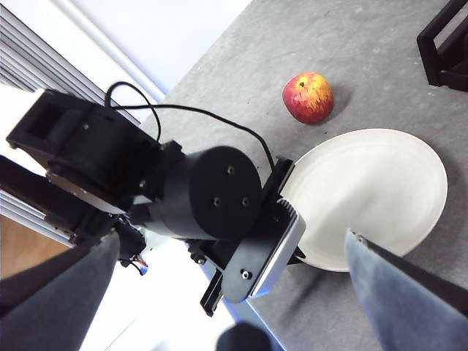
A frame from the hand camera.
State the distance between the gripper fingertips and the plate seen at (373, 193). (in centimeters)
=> roughly 31.1 centimeters
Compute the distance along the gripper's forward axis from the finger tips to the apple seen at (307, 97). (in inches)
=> About 14.6 inches, forward only.
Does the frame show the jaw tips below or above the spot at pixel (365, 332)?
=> The jaw tips appear above the spot at pixel (365, 332) in the frame.
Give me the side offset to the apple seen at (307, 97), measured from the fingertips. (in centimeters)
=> Best guess: 9.9 centimeters right.
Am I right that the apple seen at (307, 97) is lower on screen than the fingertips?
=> No.
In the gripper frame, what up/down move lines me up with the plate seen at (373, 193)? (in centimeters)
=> It's 9.3 centimeters down.
